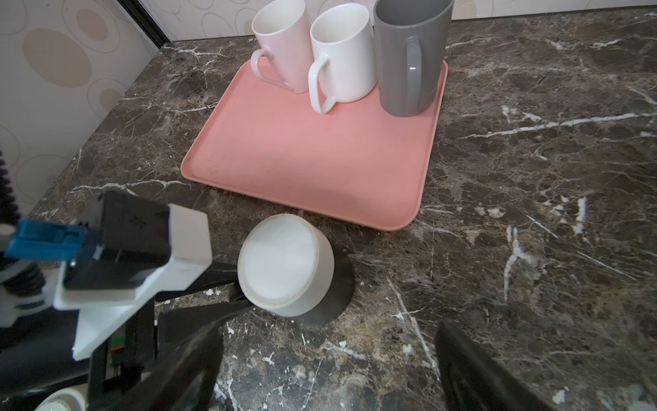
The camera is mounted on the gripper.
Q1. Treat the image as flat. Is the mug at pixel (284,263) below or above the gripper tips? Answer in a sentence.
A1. In the image, the mug at pixel (284,263) is above the gripper tips.

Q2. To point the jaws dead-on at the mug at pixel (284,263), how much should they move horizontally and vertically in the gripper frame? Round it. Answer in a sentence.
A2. It's 3 centimeters left and 3 centimeters down in the gripper's frame.

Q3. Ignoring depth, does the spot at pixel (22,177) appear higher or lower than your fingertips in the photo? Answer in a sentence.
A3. The spot at pixel (22,177) is higher in the photo.

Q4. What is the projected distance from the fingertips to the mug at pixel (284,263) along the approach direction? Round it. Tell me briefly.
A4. 7 centimeters in the pointing direction.

